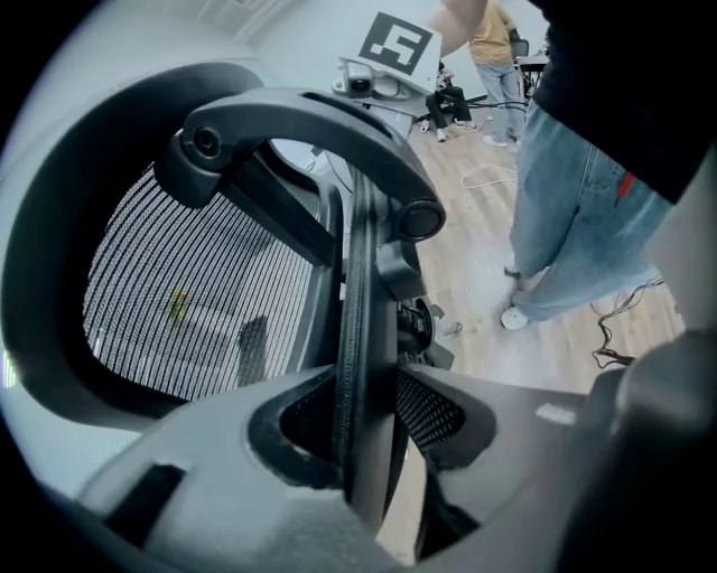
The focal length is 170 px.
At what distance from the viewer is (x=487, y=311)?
0.83m

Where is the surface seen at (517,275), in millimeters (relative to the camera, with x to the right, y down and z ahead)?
(919, -52, 791)

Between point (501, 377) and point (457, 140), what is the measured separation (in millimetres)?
2417

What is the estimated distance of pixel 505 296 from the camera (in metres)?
0.80

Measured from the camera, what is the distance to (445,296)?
1008mm

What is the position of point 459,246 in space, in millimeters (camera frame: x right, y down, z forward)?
(684, -265, 1067)

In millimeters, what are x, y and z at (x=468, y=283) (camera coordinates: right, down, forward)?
(666, -6, 949)

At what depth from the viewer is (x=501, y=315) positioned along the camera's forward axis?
0.78 metres

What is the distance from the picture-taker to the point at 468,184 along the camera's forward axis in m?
1.20

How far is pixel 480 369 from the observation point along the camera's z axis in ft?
2.41

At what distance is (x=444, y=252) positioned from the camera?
1122 mm

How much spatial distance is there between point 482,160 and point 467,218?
2.646ft

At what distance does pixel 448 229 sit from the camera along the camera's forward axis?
1.16m

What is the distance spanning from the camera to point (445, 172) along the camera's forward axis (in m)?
1.40
